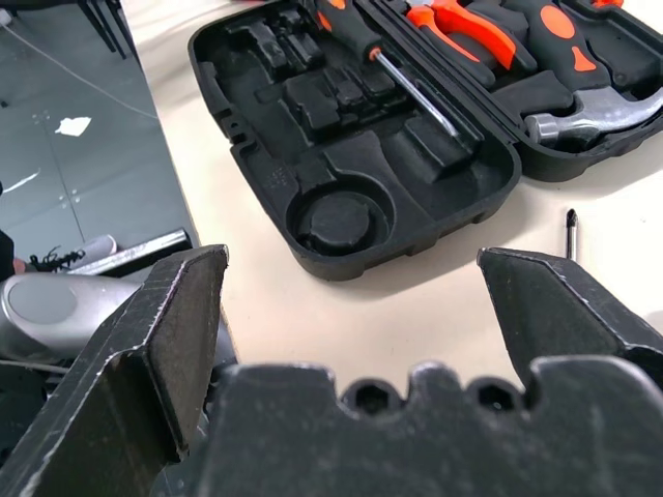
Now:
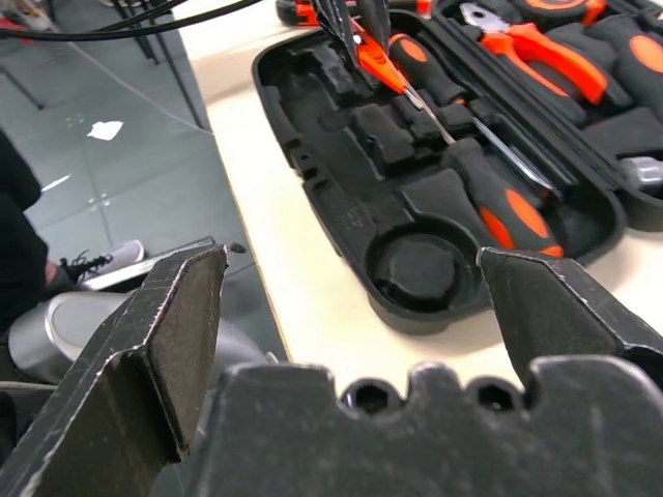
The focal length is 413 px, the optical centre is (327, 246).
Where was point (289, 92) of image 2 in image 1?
[227, 69]
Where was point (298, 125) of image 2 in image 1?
[233, 98]
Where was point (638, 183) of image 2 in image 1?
[538, 138]
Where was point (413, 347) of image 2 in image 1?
[333, 293]
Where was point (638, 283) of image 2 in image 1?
[538, 227]
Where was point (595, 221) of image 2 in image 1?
[498, 172]
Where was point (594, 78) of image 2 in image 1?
[505, 44]
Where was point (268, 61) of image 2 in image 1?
[206, 39]
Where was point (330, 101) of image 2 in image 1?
[267, 76]
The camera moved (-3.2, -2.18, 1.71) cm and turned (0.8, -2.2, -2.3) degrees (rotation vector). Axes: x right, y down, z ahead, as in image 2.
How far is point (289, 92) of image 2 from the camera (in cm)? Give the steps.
Same point in image 1: (227, 69)
Lens distortion: small
Without the rotation = (227, 69) rotated by (-0.8, 2.2, 2.3) degrees = (251, 74)
Disparity in x = 251 - 289 = -38 px
Pixels from centre = 251 - 327 = -76 px
Depth = (focal length * move right - pixels from centre * move ahead) / disparity = (413 * (-3.2) - (-76) * 1.71) / (-38) = (-1321.6 - (-129.96)) / (-38) = -1191.64 / (-38) = 31.4 cm
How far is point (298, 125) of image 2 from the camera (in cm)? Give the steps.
Same point in image 1: (233, 98)
Lens distortion: small
Without the rotation = (233, 98) rotated by (-0.8, 2.2, 2.3) degrees = (256, 102)
Disparity in x = 256 - 298 = -42 px
Pixels from centre = 256 - 327 = -71 px
Depth = (focal length * move right - pixels from centre * move ahead) / disparity = (413 * (-3.2) - (-71) * 1.71) / (-42) = (-1321.6 - (-121.41)) / (-42) = -1200.19 / (-42) = 28.6 cm
